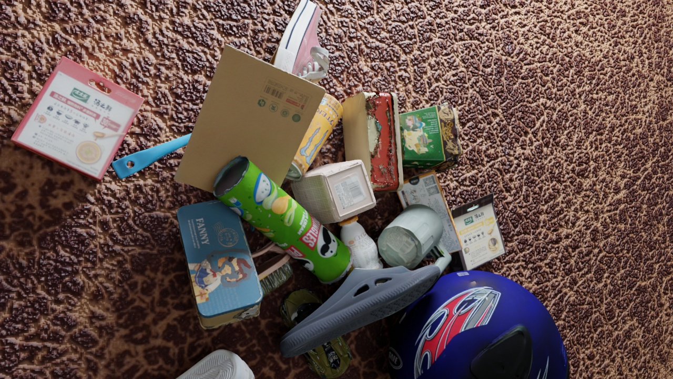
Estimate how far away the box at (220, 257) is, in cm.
67.1
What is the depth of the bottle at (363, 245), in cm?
80.7
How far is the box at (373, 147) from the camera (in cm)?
81.4
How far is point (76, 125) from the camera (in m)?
0.622
